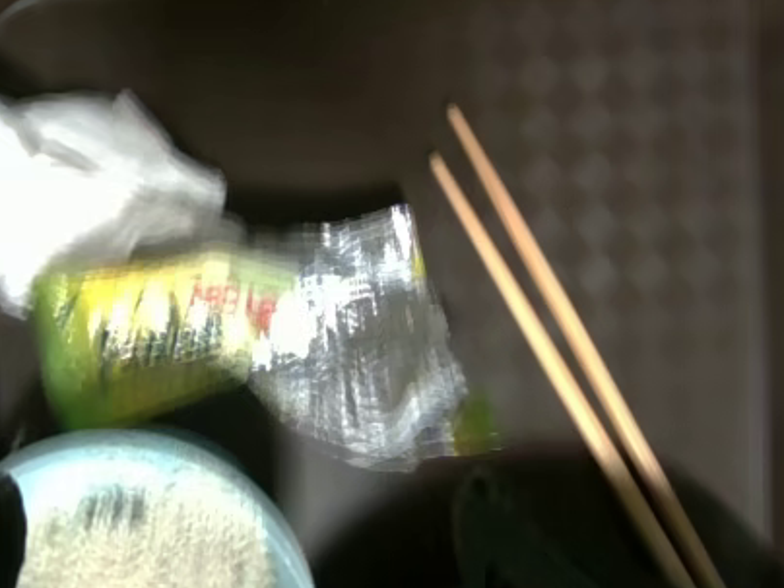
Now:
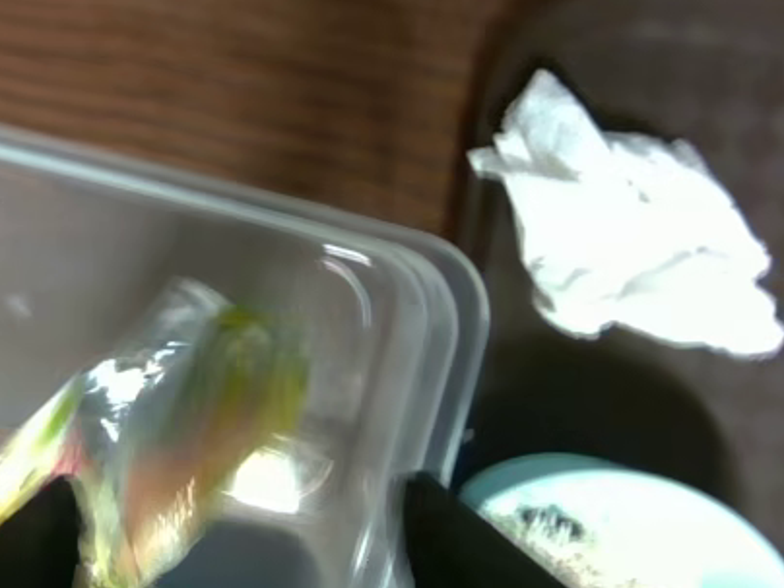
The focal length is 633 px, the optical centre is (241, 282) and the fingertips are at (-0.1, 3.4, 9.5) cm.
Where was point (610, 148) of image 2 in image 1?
[16, 119]
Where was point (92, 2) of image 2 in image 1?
out of view
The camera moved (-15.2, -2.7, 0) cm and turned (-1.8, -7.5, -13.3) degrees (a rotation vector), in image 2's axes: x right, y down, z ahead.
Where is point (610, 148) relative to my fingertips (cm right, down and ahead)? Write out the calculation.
In image 1: (16, 119)
Lens distortion: small
Corrected for the turn = (16, 119) rotated by (1.8, 7.5, 13.3) degrees = (147, 66)
Disparity in x = 147 - 610 = -463 px
Pixels from centre = 147 - 241 = -94 px
Depth = (focal length * move right - pixels from centre * move ahead) / disparity = (633 * (-15.2) - (-94) * 0) / (-463) = (-9621.6 - 0) / (-463) = -9621.6 / (-463) = 20.8 cm
Right of the camera ~ 12.3 cm
Down from the camera ~ -4.5 cm
From the fingertips = (right, down, depth) - fingertips = (12.3, -4.5, 20.8) - (-0.1, 3.4, 9.5) = (12.4, -7.9, 11.3) cm
Would the fingertips close on that exact spot? no
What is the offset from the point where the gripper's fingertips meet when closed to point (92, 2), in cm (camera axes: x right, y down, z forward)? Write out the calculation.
In image 1: out of view, so can't triangulate
Depth by eye ~ 25.3 cm
Right of the camera = (x - centre x) * depth / focal length = (92 - 241) * 25.3 / 633 = -6.0 cm
Down from the camera = (y - centre y) * depth / focal length = (2 - 282) * 25.3 / 633 = -11.2 cm
From the fingertips = (right, down, depth) - fingertips = (-6.0, -11.2, 25.3) - (-0.1, 3.4, 9.5) = (-5.9, -14.6, 15.8) cm
Would the fingertips close on that exact spot? no
